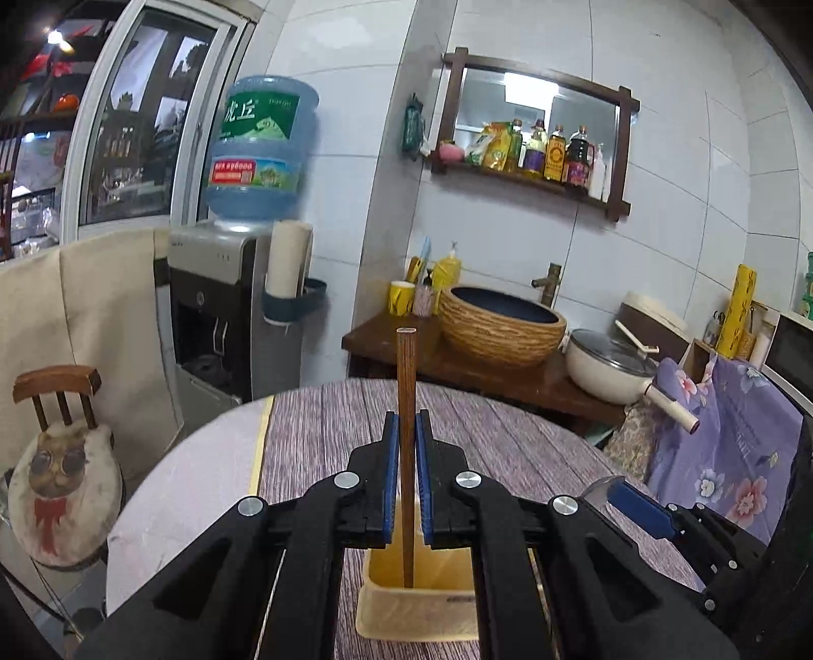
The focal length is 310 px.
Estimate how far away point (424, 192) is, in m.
1.060
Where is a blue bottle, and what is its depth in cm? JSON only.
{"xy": [258, 157], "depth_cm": 55.8}
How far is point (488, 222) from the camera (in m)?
1.030
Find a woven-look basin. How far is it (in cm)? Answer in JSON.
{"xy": [509, 331], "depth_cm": 70.8}
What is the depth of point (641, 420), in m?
0.639
